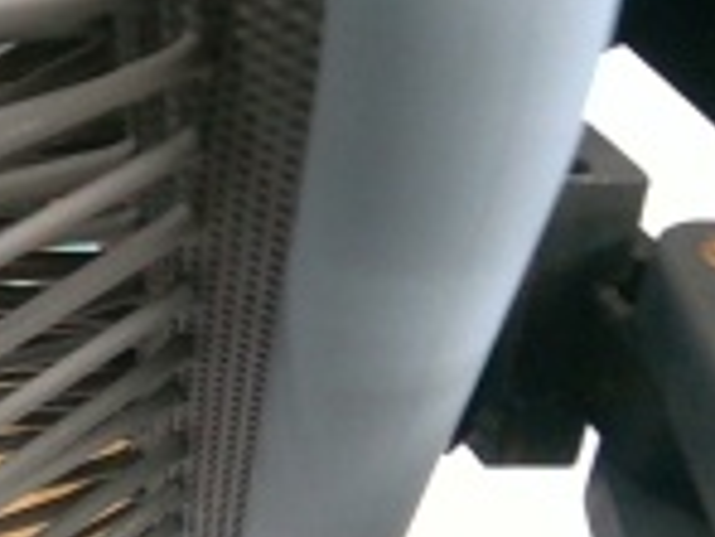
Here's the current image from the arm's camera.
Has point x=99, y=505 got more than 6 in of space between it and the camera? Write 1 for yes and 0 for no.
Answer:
0
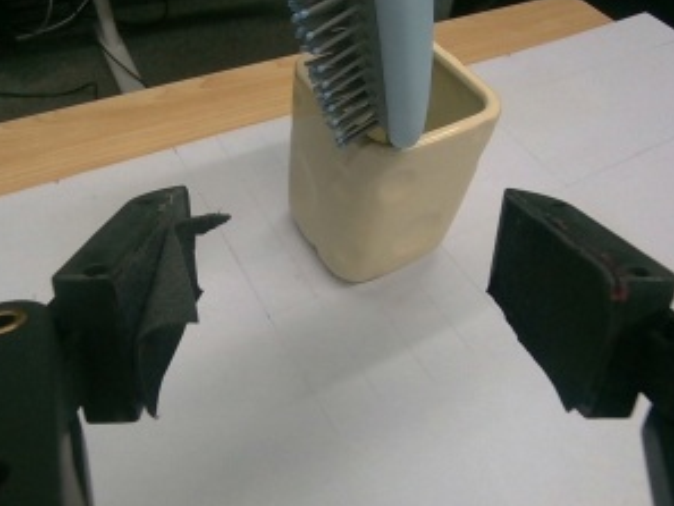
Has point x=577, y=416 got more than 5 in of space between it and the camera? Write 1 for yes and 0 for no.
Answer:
1
